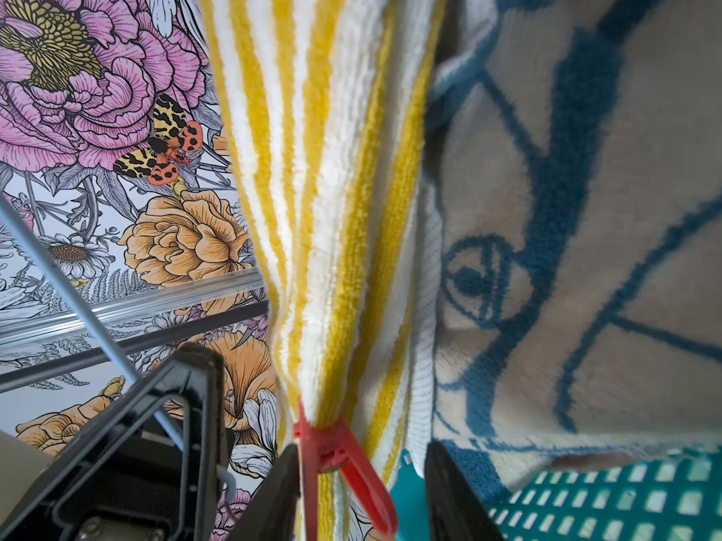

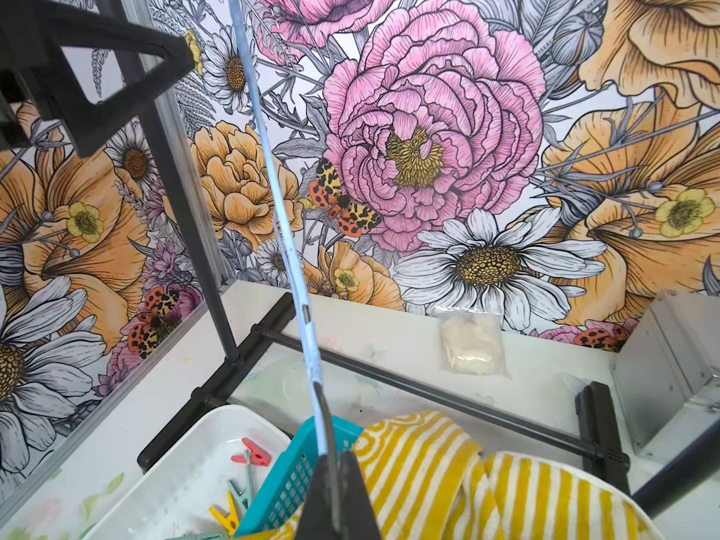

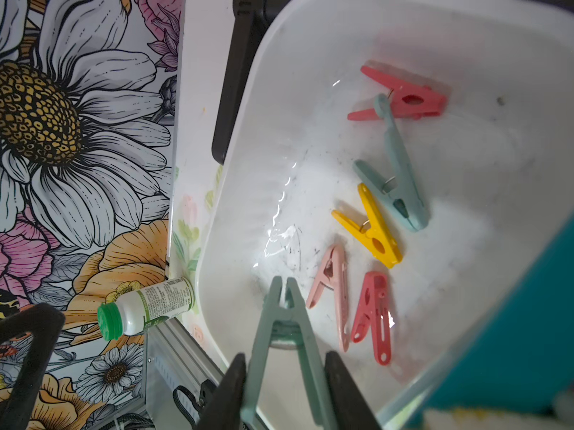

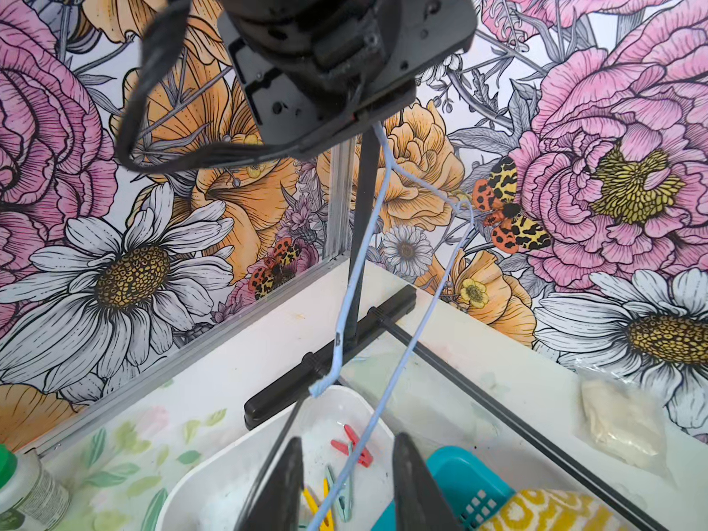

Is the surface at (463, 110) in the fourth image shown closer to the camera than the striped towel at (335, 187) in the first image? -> No.
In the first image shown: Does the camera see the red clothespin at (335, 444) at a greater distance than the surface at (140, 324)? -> No.
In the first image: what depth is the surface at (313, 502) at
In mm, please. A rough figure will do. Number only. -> 87
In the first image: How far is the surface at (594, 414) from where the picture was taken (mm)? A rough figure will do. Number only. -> 80
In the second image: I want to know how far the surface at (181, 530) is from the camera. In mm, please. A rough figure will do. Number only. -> 366
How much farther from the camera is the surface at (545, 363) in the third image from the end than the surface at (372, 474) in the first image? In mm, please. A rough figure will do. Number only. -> 493
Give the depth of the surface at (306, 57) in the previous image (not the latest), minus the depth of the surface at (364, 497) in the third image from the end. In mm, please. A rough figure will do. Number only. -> 77
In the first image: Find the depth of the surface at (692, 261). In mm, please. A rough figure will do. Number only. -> 68
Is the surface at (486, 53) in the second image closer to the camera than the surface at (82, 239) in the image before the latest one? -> No.
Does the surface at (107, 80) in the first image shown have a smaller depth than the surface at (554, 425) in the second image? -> Yes.
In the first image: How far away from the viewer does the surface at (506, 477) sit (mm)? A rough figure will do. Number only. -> 148
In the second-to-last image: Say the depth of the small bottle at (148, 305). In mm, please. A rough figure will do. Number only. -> 299
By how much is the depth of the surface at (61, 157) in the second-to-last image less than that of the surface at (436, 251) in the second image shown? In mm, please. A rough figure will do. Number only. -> 310
